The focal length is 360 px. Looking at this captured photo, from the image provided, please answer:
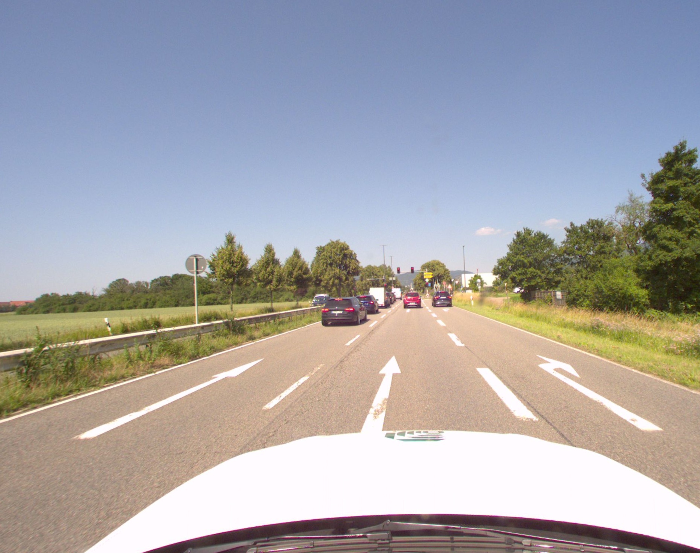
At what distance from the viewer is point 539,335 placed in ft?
36.9

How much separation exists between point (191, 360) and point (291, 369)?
322 cm

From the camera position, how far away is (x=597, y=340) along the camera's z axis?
9.35 meters

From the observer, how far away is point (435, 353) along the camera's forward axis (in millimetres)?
8877

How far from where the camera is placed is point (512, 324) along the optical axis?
1485 centimetres

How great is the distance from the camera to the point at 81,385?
6.95 meters

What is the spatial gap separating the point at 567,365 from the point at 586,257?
41941mm

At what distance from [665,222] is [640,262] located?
4.97 metres

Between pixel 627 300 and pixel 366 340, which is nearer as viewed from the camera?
pixel 366 340

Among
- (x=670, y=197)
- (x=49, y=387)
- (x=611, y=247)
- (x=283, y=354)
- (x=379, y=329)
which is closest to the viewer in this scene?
(x=49, y=387)

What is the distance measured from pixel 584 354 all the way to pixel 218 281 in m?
40.7

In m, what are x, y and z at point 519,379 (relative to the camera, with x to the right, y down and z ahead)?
(2.96, 1.77, 5.90)

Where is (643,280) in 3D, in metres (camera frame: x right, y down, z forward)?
(21.28, 0.23, 23.36)

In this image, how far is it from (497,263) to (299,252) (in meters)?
39.1

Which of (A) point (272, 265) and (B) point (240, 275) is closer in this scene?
(B) point (240, 275)

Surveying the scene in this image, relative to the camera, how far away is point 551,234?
1575 inches

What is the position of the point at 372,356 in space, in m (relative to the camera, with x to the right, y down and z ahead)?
(0.59, 1.93, 8.78)

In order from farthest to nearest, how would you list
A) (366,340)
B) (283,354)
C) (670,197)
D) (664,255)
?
(670,197), (664,255), (366,340), (283,354)

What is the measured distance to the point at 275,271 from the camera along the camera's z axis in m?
55.8

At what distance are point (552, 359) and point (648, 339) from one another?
417 centimetres

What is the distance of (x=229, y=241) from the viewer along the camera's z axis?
45758 millimetres

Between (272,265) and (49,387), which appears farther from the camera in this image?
(272,265)

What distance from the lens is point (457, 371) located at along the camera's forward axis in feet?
22.2
